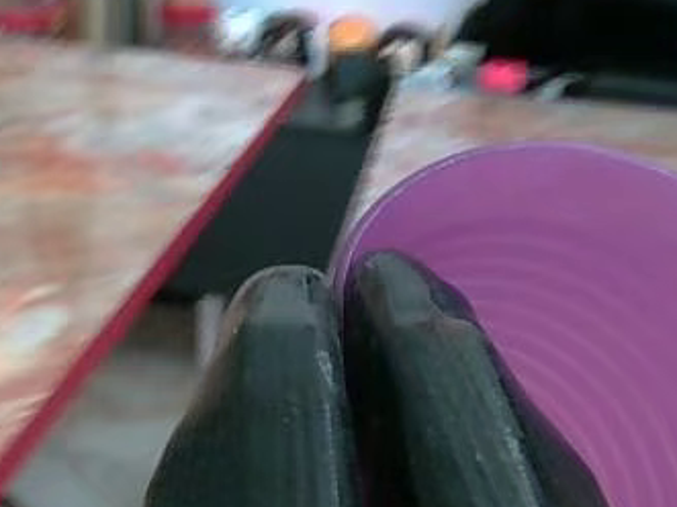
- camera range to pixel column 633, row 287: 133 millimeters.
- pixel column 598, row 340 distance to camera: 139 millimeters.
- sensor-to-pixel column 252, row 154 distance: 701 millimeters.
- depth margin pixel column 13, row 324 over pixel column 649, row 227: 269 millimeters.
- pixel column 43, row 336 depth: 390 millimeters.
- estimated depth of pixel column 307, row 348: 75 millimeters.
